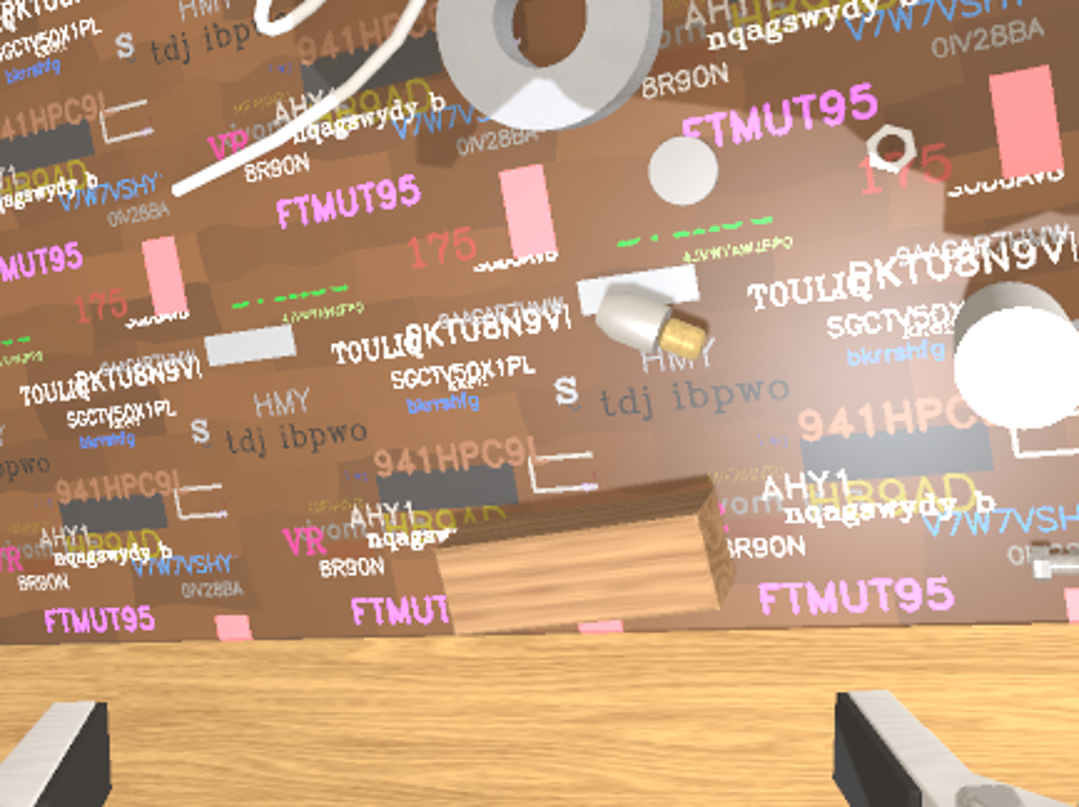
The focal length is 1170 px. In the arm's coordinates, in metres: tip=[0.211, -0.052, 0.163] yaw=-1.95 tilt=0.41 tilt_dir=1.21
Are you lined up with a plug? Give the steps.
Plug: at (649, 325)
Where the gripper would land: (743, 391)
Error right in the image ≈ -0.028 m
Error up in the image ≈ 0.023 m
Image right, in the arm's axes = (cos(yaw), sin(yaw)) = (cos(-1.95), sin(-1.95)) = (-0.370, -0.929)
Image up, in the arm's axes = (-sin(yaw), cos(yaw)) = (0.929, -0.370)
Move = error right · image right + error up · image up = -0.028 · (-0.370, -0.929) + 0.023 · (0.929, -0.370) = (0.032, 0.018) m
Goal = tip + move = (0.211, -0.052) + (0.032, 0.018) = (0.243, -0.034) m
Length of the move = √(0.032² + 0.018²) = 0.037 m
Lined up (within 0.02 m)? 0.037 ≥ 0.02, so no
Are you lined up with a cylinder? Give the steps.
Cylinder: at (1020, 357)
Where the gripper would land: (743, 391)
Error right in the image ≈ 0.078 m
Error up in the image ≈ 0.027 m
Image right, in the arm's axes = (cos(yaw), sin(yaw)) = (cos(-1.95), sin(-1.95)) = (-0.370, -0.929)
Image up, in the arm's axes = (-sin(yaw), cos(yaw)) = (0.929, -0.370)
Move = error right · image right + error up · image up = 0.078 · (-0.370, -0.929) + 0.027 · (0.929, -0.370) = (-0.004, -0.082) m
Goal = tip + move = (0.211, -0.052) + (-0.004, -0.082) = (0.207, -0.134) m
Length of the move = √((-0.004)² + (-0.082)²) = 0.082 m
Lined up (within 0.02 m)? 0.082 ≥ 0.02, so no
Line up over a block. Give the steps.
Block: at (586, 564)
Where the gripper would land: (743, 391)
Error right in the image ≈ -0.043 m
Error up in the image ≈ -0.054 m
Image right, in the arm's axes = (cos(yaw), sin(yaw)) = (cos(-1.95), sin(-1.95)) = (-0.370, -0.929)
Image up, in the arm's axes = (-sin(yaw), cos(yaw)) = (0.929, -0.370)
Move = error right · image right + error up · image up = -0.043 · (-0.370, -0.929) + (-0.054) · (0.929, -0.370) = (-0.034, 0.060) m
Goal = tip + move = (0.211, -0.052) + (-0.034, 0.060) = (0.177, 0.008) m
Length of the move = √((-0.034)² + 0.060²) = 0.069 m
Lined up to begin with (within 0.02 m)? 0.069 ≥ 0.02, so no
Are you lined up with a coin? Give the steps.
Coin: at (684, 170)
Where the gripper would land: (743, 391)
Error right in the image ≈ -0.020 m
Error up in the image ≈ 0.073 m
Image right, in the arm's axes = (cos(yaw), sin(yaw)) = (cos(-1.95), sin(-1.95)) = (-0.370, -0.929)
Image up, in the arm's axes = (-sin(yaw), cos(yaw)) = (0.929, -0.370)
Move = error right · image right + error up · image up = -0.020 · (-0.370, -0.929) + 0.073 · (0.929, -0.370) = (0.075, -0.008) m
Goal = tip + move = (0.211, -0.052) + (0.075, -0.008) = (0.286, -0.060) m
Length of the move = √(0.075² + (-0.008)²) = 0.075 m
Lined up (within 0.02 m)? 0.075 ≥ 0.02, so no
